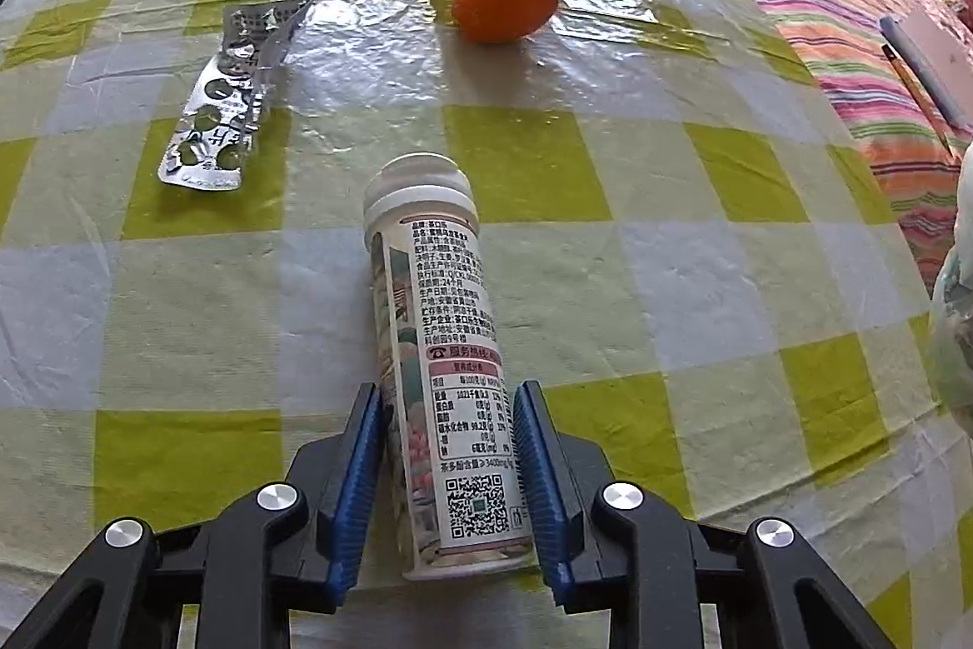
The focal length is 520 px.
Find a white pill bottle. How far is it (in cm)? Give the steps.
Location: (426, 263)
Opposite edges: (381, 370), (500, 357)
Apparent size = √((500 − 381)² + (370 − 357)²) = 120 px
True size ≈ 2.8 cm
Depth = focal length × true size ÷ apparent size = 520 × 2.8 ÷ 120 = 12.1 cm
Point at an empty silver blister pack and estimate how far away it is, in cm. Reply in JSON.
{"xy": [231, 105], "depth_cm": 16.9}
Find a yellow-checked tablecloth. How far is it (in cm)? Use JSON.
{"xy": [27, 313], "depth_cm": 12.6}
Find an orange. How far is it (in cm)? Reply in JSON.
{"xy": [503, 4], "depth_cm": 19.5}
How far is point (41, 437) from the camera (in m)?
0.110
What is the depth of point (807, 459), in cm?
14.1
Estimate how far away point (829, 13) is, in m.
0.351
